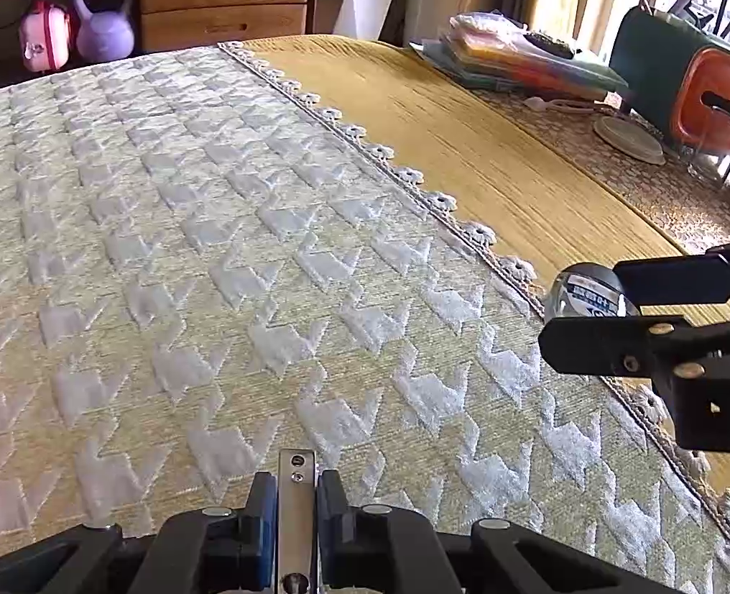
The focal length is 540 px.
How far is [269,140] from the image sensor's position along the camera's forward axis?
1.215 feet

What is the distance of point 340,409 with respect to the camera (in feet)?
0.685

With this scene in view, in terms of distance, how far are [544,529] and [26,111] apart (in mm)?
483

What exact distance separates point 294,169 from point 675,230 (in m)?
0.305

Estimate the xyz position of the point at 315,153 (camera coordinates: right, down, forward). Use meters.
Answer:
(-0.033, -0.099, 0.363)

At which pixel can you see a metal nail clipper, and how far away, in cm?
(295, 524), 10.9 cm

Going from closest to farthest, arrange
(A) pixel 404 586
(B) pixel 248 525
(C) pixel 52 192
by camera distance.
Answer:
(A) pixel 404 586 → (B) pixel 248 525 → (C) pixel 52 192

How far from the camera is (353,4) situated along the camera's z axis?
1.511 m

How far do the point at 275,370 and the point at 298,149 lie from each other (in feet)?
0.650

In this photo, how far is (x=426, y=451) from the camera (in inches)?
7.90

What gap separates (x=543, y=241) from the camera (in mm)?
326

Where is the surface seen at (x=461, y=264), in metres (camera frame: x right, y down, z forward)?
(0.053, -0.018, 0.292)

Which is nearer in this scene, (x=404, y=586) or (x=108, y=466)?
(x=404, y=586)

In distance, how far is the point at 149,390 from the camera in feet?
0.658

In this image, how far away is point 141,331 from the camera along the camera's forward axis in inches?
8.76

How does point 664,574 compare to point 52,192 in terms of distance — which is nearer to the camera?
point 664,574

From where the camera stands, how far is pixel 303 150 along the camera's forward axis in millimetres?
365

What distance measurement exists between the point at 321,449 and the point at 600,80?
544mm
